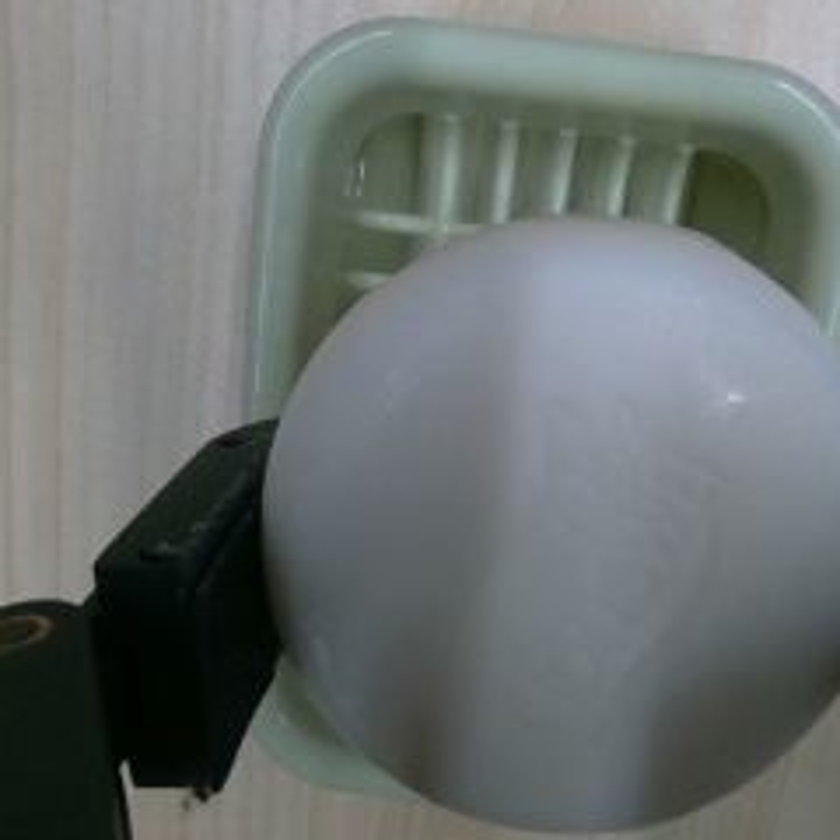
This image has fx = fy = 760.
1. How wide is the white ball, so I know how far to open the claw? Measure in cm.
~6.2 cm
